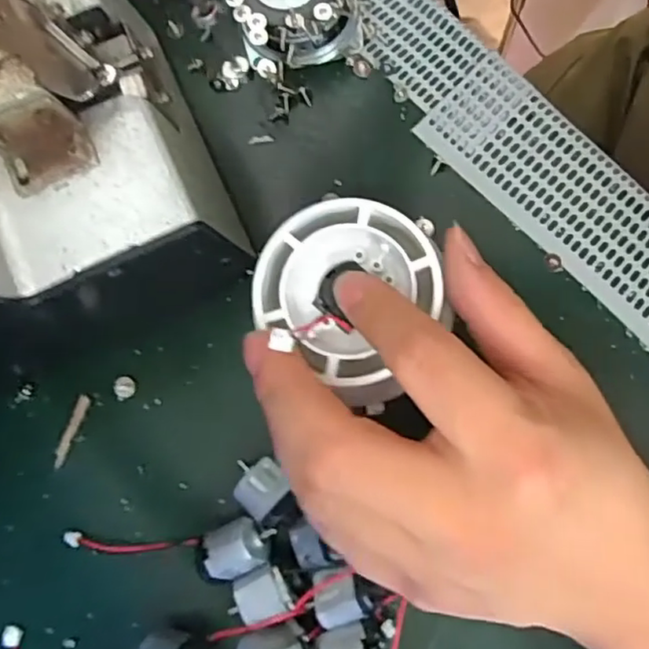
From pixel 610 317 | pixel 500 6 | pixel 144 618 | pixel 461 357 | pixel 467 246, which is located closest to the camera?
pixel 461 357

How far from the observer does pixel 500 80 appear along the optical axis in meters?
0.252

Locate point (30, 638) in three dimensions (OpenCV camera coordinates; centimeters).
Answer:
(-10.4, 11.2, 27.0)

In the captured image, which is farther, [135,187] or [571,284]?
[571,284]

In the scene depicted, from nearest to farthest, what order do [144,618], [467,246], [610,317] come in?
1. [467,246]
2. [610,317]
3. [144,618]

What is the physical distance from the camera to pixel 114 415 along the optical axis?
10.81 inches

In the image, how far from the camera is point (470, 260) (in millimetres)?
178

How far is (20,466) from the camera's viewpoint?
27.9cm

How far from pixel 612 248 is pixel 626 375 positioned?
0.054 metres

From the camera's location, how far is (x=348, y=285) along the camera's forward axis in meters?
0.177

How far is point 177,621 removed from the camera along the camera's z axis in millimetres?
266

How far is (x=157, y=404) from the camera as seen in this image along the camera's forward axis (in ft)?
0.895

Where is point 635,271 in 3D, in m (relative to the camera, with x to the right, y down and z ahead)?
(0.134, -0.022, 0.242)

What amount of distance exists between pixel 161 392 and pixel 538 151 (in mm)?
191

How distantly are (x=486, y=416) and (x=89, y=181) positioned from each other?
5.45 inches

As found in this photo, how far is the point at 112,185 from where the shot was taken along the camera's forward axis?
0.642 ft

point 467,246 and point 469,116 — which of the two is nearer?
point 467,246

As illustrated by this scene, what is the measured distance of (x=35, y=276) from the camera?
0.196 metres

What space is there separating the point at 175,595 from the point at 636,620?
0.172 meters

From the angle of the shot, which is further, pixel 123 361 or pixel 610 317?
pixel 123 361

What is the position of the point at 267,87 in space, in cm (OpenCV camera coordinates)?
(-2.6, -11.0, 27.4)

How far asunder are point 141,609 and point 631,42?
407 mm

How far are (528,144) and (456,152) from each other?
3.3cm
